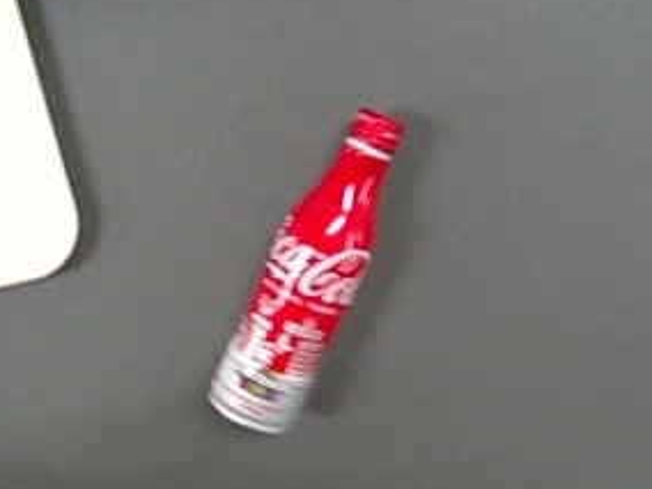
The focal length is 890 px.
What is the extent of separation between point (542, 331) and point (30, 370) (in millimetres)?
309

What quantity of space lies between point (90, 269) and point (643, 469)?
35.5 cm

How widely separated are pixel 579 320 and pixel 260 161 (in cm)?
21.0

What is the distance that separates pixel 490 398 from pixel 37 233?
0.935ft

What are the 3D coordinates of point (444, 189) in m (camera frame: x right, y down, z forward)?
(0.069, -0.032, 0.512)

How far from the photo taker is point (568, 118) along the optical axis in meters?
0.50

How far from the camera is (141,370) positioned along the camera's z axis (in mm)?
544

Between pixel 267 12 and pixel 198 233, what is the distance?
5.23 inches

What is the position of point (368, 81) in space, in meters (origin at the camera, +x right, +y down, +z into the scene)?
(0.025, -0.093, 0.507)

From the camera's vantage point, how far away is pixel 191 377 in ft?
1.78

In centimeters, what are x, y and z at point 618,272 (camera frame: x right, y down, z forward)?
(17.3, 1.6, 50.9)

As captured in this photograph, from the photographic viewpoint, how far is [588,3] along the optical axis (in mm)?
489

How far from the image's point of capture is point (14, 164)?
53.1 centimetres

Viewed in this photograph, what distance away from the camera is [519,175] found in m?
0.51

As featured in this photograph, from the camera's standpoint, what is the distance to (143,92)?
520 mm

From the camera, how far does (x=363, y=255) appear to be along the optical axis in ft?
1.58

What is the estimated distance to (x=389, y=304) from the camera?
0.52 m

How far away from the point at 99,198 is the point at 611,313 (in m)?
0.31
